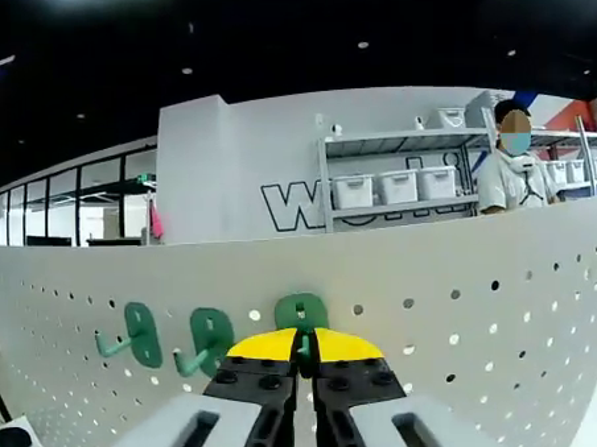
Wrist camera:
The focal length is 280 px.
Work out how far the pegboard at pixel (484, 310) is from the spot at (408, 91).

about 298.4 cm

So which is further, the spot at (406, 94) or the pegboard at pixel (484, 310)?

the spot at (406, 94)

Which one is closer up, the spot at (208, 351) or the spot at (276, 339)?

the spot at (276, 339)

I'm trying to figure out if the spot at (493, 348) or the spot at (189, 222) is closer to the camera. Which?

the spot at (493, 348)

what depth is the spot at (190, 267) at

about 14.3 cm

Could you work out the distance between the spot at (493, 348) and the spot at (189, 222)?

about 268.0 cm

